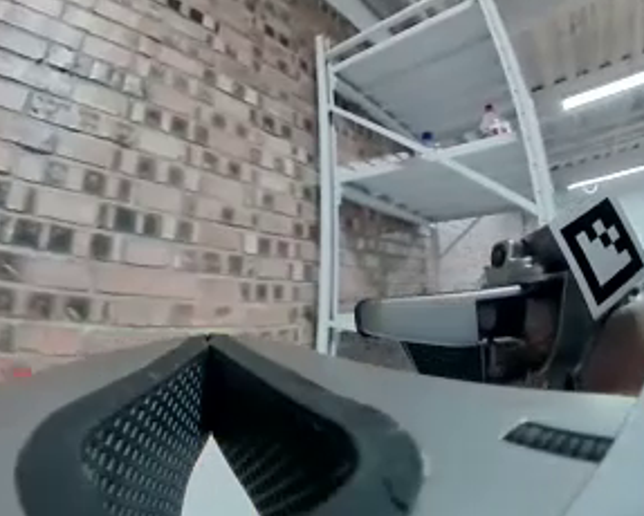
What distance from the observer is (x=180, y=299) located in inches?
28.06

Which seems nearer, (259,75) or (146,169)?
(146,169)

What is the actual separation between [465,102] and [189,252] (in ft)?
4.404

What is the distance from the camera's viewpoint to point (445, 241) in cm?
193.6

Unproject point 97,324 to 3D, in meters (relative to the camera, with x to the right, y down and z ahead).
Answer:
(-0.405, 0.148, 0.562)

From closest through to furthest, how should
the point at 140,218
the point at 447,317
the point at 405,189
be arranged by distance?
the point at 447,317 < the point at 140,218 < the point at 405,189

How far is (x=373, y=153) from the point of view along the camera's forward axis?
4.848 feet

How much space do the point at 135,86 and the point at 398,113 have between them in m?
1.241

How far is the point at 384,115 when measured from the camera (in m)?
1.497

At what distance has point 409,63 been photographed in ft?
3.702

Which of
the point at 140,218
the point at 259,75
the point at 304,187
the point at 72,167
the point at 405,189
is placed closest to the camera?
the point at 72,167

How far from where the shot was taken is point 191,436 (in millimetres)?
103

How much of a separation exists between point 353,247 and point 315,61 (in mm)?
720

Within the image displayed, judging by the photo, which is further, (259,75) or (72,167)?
(259,75)

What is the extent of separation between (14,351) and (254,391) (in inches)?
24.04

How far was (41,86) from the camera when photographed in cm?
43.6

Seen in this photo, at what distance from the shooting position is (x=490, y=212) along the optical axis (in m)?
1.636

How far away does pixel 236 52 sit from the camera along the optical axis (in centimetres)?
85.2

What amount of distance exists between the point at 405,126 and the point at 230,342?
1750 mm

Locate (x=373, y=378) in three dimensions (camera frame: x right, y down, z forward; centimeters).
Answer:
(1.4, 3.2, 9.5)

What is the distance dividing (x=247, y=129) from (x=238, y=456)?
2.955 feet

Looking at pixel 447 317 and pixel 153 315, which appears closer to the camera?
pixel 447 317

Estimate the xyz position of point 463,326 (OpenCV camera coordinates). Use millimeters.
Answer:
(86, 43, 219)
